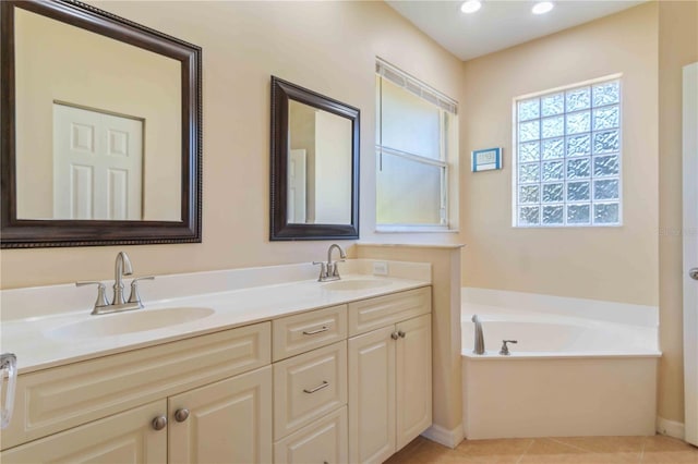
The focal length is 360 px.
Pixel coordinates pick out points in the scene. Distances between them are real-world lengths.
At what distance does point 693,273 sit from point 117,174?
276cm

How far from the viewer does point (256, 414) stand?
46.3 inches

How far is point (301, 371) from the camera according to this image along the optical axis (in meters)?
1.32

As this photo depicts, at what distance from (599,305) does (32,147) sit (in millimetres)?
3496

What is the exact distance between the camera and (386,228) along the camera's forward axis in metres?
2.73

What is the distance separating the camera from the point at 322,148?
2176 millimetres

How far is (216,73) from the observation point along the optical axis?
5.45ft

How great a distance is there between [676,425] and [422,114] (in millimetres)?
2698

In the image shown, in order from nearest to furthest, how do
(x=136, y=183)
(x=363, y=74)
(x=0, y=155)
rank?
(x=0, y=155), (x=136, y=183), (x=363, y=74)

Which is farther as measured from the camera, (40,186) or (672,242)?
(672,242)

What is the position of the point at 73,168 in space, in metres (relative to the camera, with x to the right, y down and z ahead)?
(-0.97, -0.22, 1.28)

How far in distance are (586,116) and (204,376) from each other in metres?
3.26

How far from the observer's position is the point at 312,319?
53.8 inches

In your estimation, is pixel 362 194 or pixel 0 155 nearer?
pixel 0 155

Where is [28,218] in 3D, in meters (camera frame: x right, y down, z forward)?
(-1.04, -0.04, 1.18)

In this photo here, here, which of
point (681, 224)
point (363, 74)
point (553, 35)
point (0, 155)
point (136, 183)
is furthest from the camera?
point (553, 35)

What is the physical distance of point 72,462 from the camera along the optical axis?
0.84 m

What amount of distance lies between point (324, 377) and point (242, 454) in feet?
1.27

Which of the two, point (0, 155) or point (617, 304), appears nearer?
point (0, 155)

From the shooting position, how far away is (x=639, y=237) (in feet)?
8.70

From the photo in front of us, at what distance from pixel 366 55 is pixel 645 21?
2041 mm

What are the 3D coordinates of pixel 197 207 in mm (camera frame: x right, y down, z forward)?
(-662, -108, 1589)

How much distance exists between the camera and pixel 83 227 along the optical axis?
1290 millimetres
